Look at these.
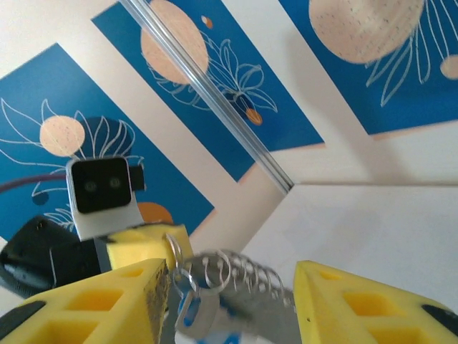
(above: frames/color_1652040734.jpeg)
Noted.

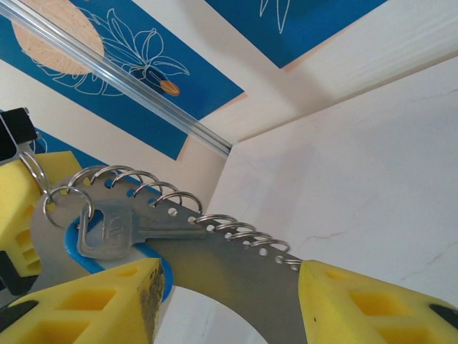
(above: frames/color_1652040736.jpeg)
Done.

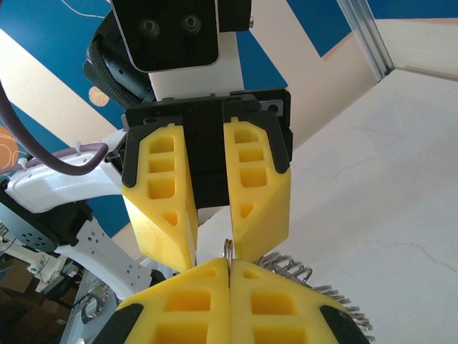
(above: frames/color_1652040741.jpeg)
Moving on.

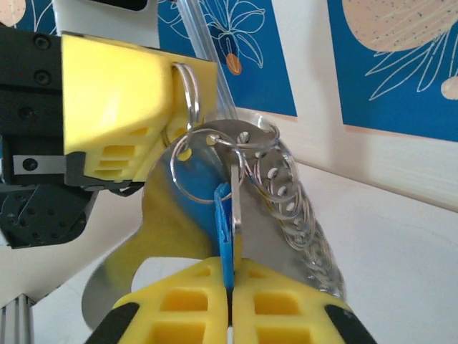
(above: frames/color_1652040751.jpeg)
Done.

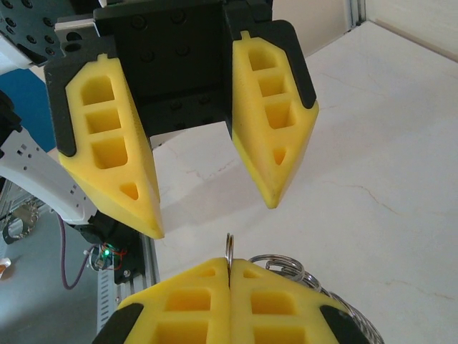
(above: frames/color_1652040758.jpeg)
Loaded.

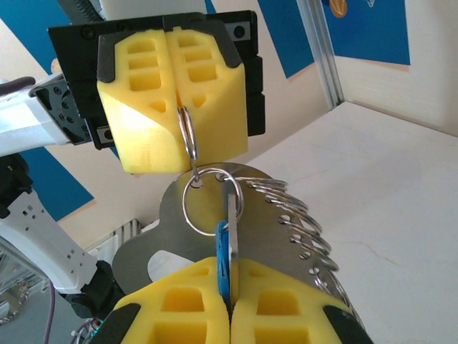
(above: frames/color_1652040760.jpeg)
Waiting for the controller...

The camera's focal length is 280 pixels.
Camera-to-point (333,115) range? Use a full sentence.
The distance from the camera to point (333,115) is 80.2cm.
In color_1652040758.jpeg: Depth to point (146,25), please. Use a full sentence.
Point (146,25) has a depth from the camera of 11.6cm.
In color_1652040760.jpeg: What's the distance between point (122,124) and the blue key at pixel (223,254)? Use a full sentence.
Point (122,124) and the blue key at pixel (223,254) sit about 5.2cm from each other.
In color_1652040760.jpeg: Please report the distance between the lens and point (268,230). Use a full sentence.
The camera's distance to point (268,230) comes out to 9.5cm.
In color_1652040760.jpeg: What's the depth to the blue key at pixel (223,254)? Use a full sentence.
From the lens, the blue key at pixel (223,254) is about 7.2cm away.
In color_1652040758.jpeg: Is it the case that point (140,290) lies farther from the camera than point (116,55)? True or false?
true
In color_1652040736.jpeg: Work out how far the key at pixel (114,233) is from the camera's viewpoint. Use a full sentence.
Relative to the camera, the key at pixel (114,233) sits at a depth of 11.4cm.
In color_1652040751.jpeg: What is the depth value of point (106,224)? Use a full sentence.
Seen from the camera, point (106,224) lies at a depth of 76.4cm.
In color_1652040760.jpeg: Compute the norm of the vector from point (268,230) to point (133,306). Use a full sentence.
The 3D distance between point (268,230) and point (133,306) comes to 4.9cm.
